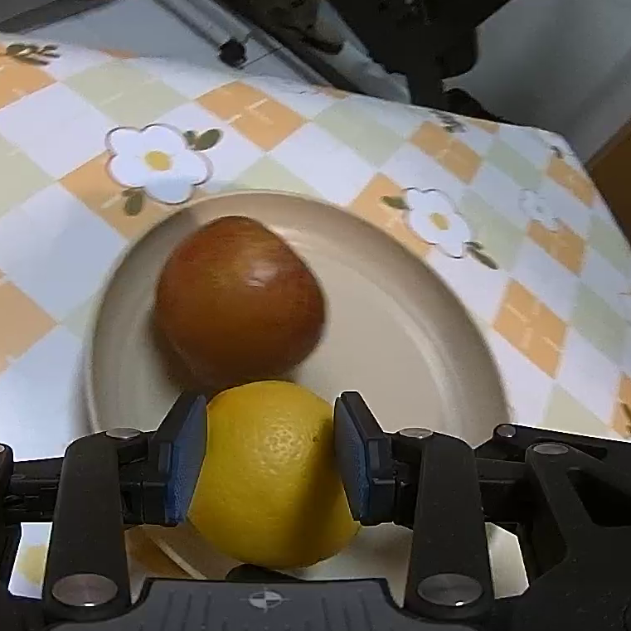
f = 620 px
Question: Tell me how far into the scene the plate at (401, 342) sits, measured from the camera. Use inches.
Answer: 11.9 inches or so.

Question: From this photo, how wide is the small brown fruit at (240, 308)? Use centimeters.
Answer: Best guess: 5.7 centimeters.

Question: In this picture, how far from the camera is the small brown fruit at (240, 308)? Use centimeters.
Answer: The small brown fruit at (240, 308) sits about 21.7 centimeters away.

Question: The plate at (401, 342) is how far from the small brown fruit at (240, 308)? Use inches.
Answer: Approximately 4.6 inches.

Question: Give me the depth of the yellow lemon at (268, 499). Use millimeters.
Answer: Looks like 153 millimeters.

